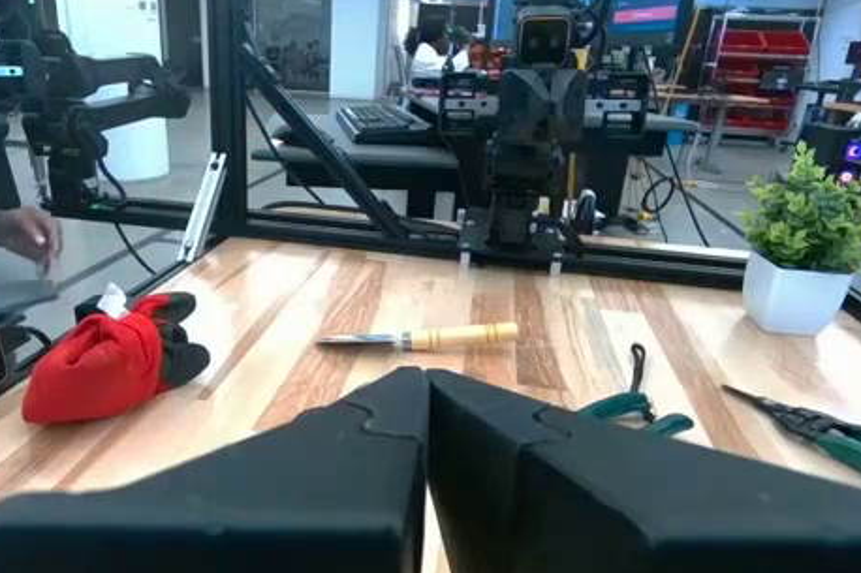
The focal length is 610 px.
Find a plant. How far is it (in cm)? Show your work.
Pixel: (807, 224)
Opposite edges: (811, 269), (814, 164)
Span in pixels = √((814 − 811)² + (269 − 164)²) = 105 px
Physical span ≈ 9.6 cm
Depth = focal length × physical span / span in pixels = 610 × 9.6 / 105 = 55.8 cm
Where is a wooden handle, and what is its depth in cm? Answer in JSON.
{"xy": [444, 337], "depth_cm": 52.4}
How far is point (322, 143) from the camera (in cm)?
73.9
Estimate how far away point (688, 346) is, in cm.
56.0
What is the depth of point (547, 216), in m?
0.762
